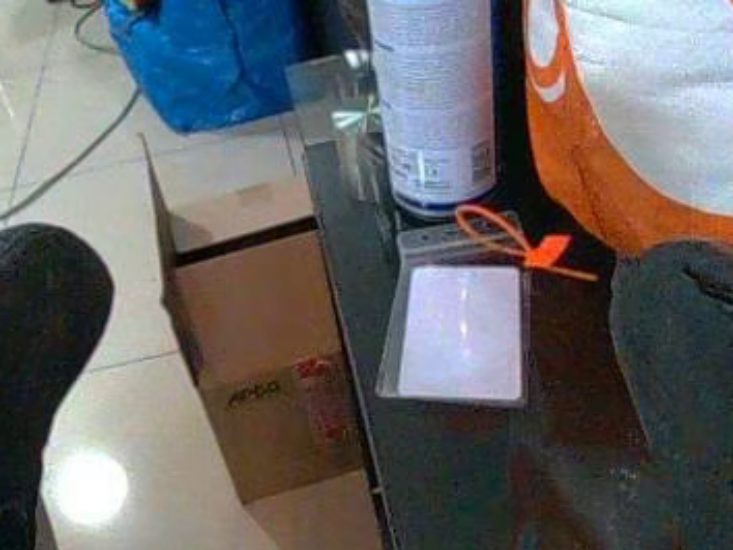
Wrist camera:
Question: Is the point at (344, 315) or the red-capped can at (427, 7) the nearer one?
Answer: The red-capped can at (427, 7).

